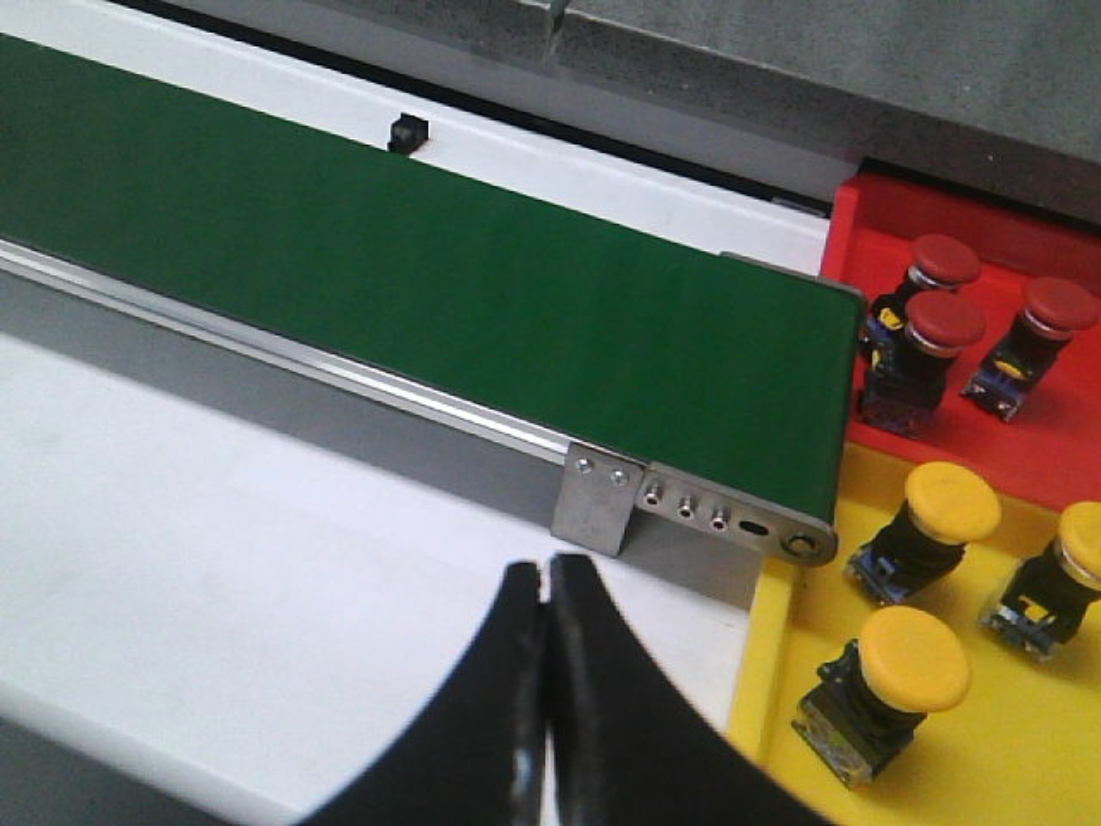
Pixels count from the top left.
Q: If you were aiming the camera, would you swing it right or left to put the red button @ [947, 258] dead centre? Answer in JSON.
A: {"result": "right"}
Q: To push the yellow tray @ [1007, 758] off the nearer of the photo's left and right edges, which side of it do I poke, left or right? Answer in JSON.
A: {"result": "left"}
